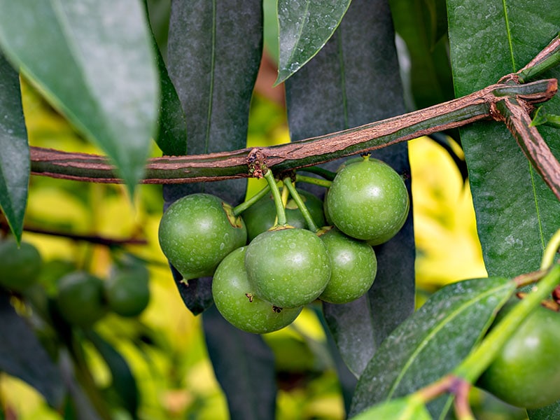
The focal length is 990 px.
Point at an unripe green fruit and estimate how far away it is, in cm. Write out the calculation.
Pixel: (246, 299)
Endpoints: (217, 268), (275, 330)
Size in pixels = sqrt((275 - 217)^2 + (330 - 268)^2) = 85 px
Actual size: about 2.4 cm
Depth = focal length * actual size / size in pixels = 990 * 2.4 / 85 = 28.0 cm
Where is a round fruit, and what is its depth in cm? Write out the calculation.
Pixel: (199, 234)
Endpoints: (167, 258), (232, 209)
Size in pixels = sqrt((232 - 167)^2 + (258 - 209)^2) = 81 px
Actual size: about 2.4 cm
Depth = focal length * actual size / size in pixels = 990 * 2.4 / 81 = 29.3 cm
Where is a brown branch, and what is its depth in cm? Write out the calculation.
Pixel: (299, 150)
Endpoints: (35, 171), (551, 96)
Size in pixels = sqrt((551 - 35)^2 + (171 - 96)^2) = 521 px
Actual size: about 15.1 cm
Depth = focal length * actual size / size in pixels = 990 * 15.1 / 521 = 28.7 cm
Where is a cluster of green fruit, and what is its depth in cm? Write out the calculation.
Pixel: (287, 244)
Endpoints: (178, 269), (407, 213)
Size in pixels = sqrt((407 - 178)^2 + (269 - 213)^2) = 236 px
Actual size: about 6.8 cm
Depth = focal length * actual size / size in pixels = 990 * 6.8 / 236 = 28.5 cm
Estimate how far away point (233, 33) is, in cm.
33.1
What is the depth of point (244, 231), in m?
0.304
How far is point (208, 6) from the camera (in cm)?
32.9
